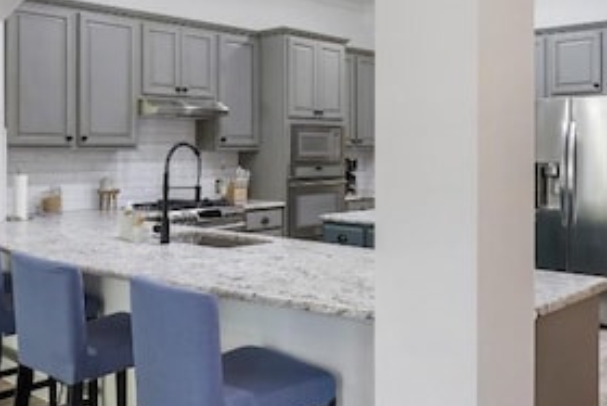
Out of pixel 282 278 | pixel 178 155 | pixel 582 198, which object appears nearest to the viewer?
pixel 282 278

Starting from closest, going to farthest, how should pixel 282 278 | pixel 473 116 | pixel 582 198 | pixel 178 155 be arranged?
pixel 473 116
pixel 282 278
pixel 582 198
pixel 178 155

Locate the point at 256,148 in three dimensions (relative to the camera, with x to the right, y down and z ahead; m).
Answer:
(-0.41, -0.50, 6.35)

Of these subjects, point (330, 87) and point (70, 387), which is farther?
point (330, 87)

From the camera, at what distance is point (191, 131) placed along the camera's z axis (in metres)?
6.15

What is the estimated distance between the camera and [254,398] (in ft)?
6.77

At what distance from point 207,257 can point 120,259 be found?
0.38 m

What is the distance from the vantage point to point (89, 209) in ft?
18.2

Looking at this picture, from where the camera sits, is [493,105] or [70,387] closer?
[493,105]

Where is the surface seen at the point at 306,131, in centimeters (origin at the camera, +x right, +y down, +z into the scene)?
(4, -66, 633)

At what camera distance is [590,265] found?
517 cm

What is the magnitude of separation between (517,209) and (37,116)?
154 inches

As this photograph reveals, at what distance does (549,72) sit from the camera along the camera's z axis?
5956 millimetres

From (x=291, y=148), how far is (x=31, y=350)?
3758 mm

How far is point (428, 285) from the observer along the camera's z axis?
1796mm

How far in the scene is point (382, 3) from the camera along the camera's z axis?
1.85 metres

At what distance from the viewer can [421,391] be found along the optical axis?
183 centimetres

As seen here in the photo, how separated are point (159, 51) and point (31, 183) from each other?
139 centimetres

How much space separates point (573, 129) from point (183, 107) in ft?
9.87

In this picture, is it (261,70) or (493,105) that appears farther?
(261,70)

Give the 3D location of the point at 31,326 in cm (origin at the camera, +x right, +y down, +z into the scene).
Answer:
(-100, 45, 267)

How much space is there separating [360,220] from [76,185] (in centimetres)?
226

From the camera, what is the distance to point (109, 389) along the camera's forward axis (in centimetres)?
351
